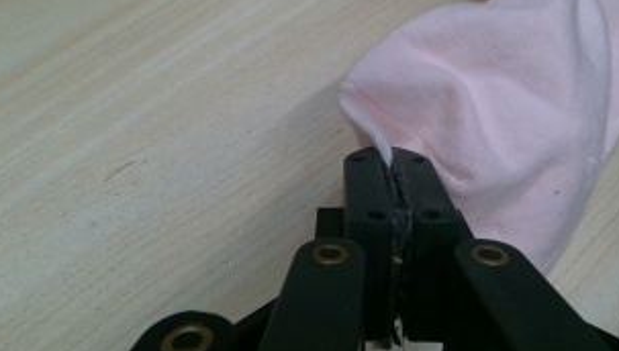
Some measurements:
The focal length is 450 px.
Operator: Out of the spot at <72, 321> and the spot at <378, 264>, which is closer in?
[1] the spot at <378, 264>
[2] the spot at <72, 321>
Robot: 1
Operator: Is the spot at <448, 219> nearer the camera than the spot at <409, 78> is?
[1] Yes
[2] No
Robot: 1
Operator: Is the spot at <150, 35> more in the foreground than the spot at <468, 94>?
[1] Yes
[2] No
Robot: 2
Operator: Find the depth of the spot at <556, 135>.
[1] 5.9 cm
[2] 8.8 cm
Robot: 2
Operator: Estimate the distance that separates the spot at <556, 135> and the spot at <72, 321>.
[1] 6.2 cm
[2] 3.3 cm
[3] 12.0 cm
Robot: 3
